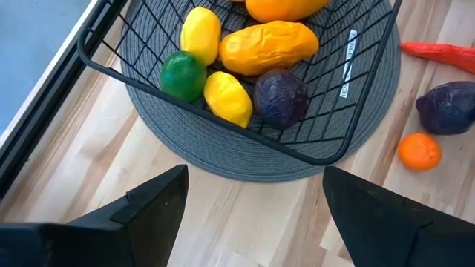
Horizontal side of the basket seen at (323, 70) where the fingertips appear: left
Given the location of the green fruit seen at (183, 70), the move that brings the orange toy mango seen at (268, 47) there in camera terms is 90 millimetres to the left, 32 millimetres down and 20 millimetres back.
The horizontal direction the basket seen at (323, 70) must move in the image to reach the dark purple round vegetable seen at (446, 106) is right.
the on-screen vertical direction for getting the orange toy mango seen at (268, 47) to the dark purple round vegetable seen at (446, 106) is down
